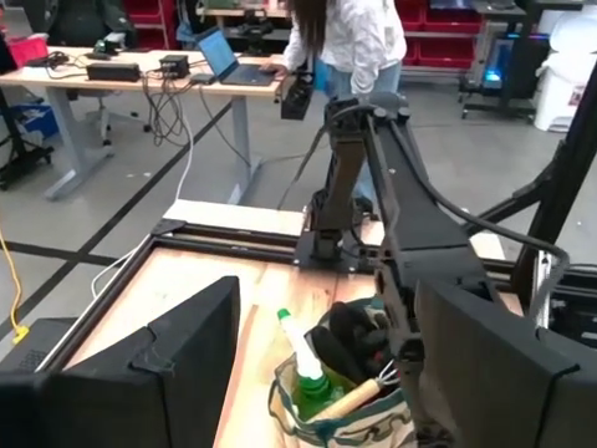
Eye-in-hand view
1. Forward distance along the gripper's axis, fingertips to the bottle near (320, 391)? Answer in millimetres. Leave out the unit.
272
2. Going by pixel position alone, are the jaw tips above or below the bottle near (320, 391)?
above
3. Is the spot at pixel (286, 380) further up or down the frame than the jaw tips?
down
